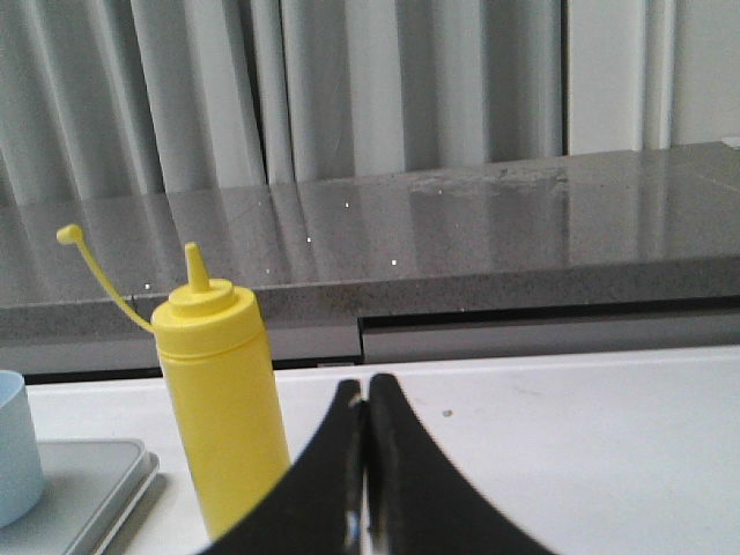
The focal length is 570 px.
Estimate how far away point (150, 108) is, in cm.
113.6
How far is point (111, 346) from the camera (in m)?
0.62
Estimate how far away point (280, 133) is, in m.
1.13
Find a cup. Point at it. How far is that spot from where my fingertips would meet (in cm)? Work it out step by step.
Where the fingertips would meet: pixel (380, 420), depth ≈ 11.7 cm
Cup: pixel (21, 476), depth ≈ 36.0 cm
Forward = object depth − fingertip depth = 36.0 − 11.7 = 24.3 cm
Right of the fingertips ≈ -21.9 cm
Down from the fingertips ≈ 10.2 cm
Straight-line distance = √(forward² + right² + down²) = √(24.3² + (-21.9)² + 10.2²) = 34.3 cm
